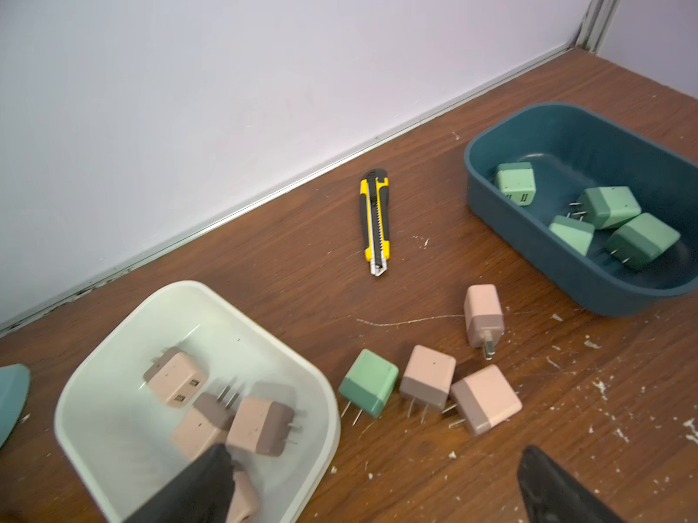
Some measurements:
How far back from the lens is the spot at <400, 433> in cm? 25.4 cm
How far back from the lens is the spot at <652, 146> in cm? 28.6 cm
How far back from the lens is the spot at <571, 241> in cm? 28.9 cm
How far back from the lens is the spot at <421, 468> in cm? 23.6 cm
